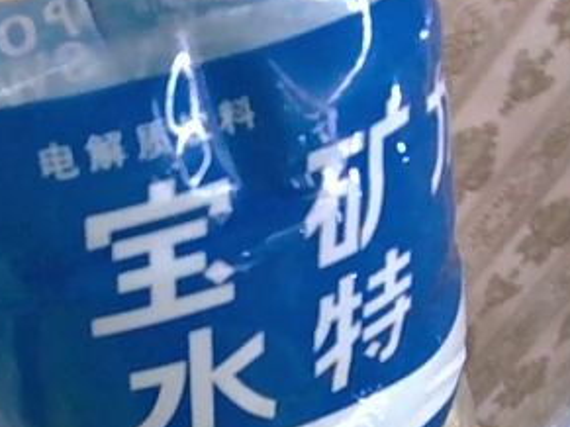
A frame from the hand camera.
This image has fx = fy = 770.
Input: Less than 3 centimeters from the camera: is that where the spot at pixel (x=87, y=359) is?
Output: no
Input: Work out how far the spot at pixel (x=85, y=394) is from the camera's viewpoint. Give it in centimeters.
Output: 6.2 centimeters
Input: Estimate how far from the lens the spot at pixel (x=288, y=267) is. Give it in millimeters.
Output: 63 millimeters
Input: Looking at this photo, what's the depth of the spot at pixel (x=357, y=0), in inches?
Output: 2.5 inches
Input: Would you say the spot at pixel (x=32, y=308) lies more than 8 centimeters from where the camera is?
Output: no
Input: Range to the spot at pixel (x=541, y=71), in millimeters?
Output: 519 millimeters
